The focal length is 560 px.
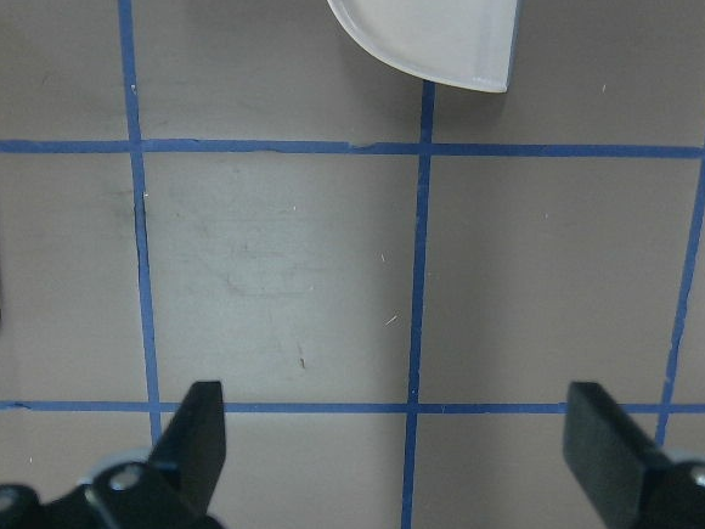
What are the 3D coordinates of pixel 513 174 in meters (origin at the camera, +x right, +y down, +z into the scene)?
(0.137, -0.077, 0.481)

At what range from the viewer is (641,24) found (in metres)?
0.469

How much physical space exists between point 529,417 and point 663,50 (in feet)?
1.105

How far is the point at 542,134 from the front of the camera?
47.7 cm

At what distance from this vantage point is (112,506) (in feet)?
0.293

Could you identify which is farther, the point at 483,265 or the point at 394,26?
the point at 483,265

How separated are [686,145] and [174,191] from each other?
0.438m

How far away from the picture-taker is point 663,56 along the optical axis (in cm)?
47.3

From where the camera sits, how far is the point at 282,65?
459 mm

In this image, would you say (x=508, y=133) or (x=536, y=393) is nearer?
(x=508, y=133)

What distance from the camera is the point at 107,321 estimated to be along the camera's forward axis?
1.586ft

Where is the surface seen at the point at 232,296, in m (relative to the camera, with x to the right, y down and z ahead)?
(-0.103, 0.027, 0.485)

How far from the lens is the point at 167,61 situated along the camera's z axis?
0.454 metres

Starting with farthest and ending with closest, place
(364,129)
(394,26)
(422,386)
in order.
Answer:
(422,386) > (364,129) > (394,26)

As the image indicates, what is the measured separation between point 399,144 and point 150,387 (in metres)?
0.302

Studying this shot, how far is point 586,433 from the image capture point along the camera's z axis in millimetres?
127

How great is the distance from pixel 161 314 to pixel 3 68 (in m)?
0.233

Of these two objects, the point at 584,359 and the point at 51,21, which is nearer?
the point at 51,21

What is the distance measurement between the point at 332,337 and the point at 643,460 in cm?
39.7

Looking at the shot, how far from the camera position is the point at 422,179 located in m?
0.477

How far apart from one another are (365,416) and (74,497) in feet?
1.387

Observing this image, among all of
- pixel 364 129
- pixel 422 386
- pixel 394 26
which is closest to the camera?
pixel 394 26

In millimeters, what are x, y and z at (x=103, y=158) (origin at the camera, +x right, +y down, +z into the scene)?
(-205, -87, 462)
